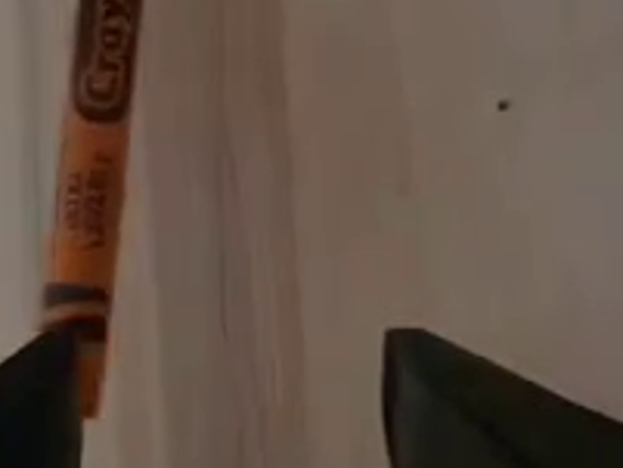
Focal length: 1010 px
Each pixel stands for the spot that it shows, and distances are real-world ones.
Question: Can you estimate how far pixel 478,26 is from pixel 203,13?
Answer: 48 mm.

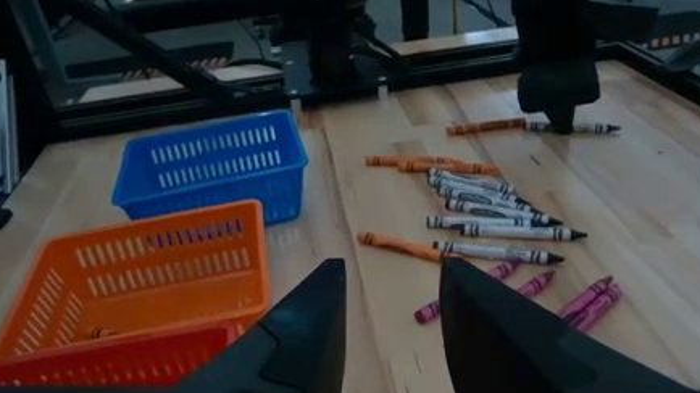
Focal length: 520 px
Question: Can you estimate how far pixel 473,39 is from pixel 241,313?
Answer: 632 mm.

